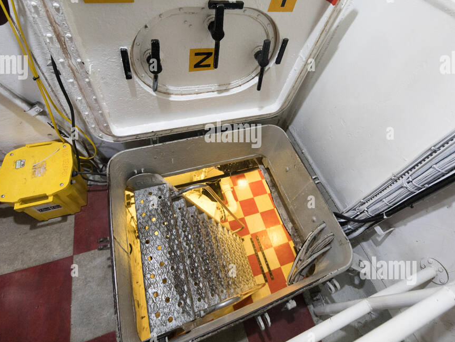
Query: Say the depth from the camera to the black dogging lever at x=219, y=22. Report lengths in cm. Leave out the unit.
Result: 67.6
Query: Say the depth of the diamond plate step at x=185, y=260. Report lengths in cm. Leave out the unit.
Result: 103.6
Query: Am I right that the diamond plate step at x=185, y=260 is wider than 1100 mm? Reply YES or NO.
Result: NO
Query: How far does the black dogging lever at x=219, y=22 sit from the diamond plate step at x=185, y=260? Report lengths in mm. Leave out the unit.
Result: 793
